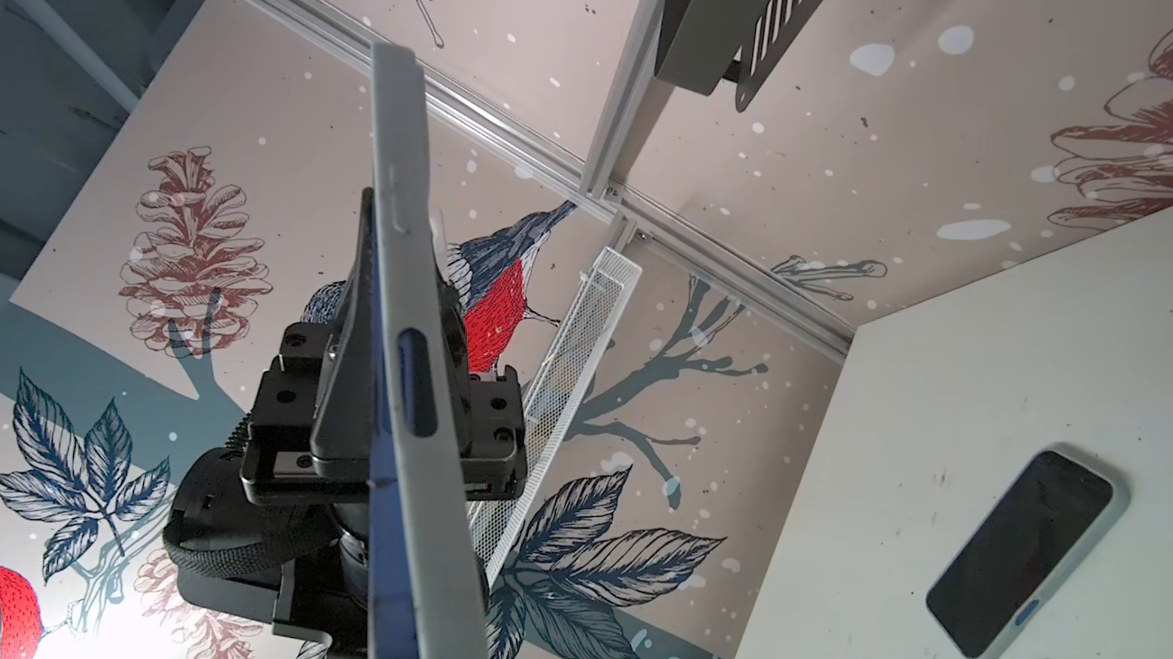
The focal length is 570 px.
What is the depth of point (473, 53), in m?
0.680
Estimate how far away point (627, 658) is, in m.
0.746
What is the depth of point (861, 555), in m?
0.574
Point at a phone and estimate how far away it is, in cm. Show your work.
Location: (1066, 498)
Endpoints: (950, 635), (1095, 464)
Apparent size = sqrt((1095 - 950)**2 + (635 - 464)**2) = 224 px
Actual size ~ 15.0 cm
Depth = focal length * actual size / apparent size = 570 * 15.0 / 224 = 38.2 cm
